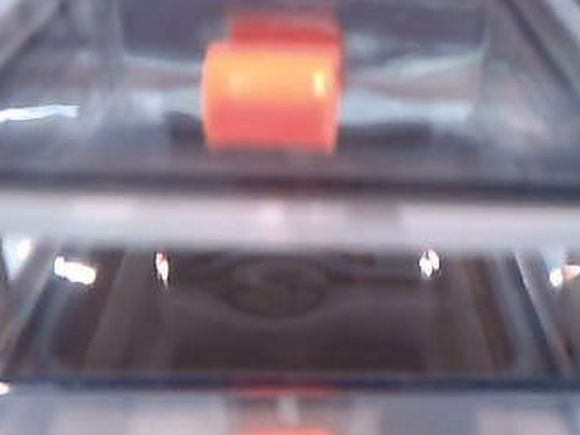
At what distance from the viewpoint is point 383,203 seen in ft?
0.388

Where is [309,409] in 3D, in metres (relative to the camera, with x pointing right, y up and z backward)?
(0.003, -0.034, -0.140)

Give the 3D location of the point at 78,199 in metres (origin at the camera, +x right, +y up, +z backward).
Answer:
(-0.030, 0.002, -0.118)

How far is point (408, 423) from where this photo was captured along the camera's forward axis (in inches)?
5.57

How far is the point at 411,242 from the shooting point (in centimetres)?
11.9

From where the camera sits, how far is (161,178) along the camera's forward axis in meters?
0.117

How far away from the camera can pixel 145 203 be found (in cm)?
11.8

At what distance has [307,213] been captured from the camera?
118 millimetres

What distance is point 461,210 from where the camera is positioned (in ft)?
0.387

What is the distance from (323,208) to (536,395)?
0.179 ft

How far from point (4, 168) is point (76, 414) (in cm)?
5.2

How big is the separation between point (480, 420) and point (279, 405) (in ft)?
0.122

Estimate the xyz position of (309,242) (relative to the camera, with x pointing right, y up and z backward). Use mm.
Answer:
(3, -4, -119)

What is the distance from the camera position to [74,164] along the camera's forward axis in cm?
11.6

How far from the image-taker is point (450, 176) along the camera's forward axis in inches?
4.61
